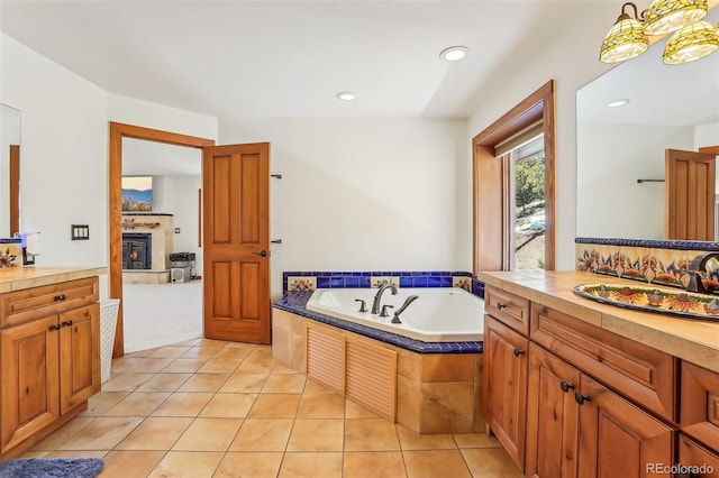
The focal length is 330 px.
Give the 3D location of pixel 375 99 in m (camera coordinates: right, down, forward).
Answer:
(0.14, -1.20, 2.85)

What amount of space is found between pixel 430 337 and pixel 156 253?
6.85 meters

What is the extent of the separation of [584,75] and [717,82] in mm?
642

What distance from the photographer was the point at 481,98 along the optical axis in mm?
2783

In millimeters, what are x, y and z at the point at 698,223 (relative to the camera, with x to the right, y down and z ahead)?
(1220, -55, 1192)

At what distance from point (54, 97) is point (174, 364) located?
215 cm

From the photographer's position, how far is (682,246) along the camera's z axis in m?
1.23

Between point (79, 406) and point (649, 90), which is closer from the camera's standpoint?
point (649, 90)

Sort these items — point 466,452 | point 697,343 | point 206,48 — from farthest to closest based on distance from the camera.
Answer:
point 206,48, point 466,452, point 697,343

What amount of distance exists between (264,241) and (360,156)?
49.8 inches

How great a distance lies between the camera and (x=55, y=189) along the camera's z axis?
236 centimetres

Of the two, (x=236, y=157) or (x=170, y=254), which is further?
(x=170, y=254)

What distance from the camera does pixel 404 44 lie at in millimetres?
2004

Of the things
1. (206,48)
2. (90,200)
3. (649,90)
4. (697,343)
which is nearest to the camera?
(697,343)

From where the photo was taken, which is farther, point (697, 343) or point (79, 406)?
point (79, 406)

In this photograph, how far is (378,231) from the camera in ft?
11.0

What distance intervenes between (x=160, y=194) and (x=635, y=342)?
8.26m

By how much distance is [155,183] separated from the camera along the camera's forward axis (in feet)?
23.7

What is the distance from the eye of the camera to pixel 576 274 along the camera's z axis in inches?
64.3

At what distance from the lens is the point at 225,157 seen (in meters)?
3.26

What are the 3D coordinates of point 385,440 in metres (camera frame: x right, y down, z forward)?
(0.14, 1.05, 1.73)

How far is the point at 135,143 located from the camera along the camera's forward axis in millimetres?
4828

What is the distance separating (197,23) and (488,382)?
2.43m
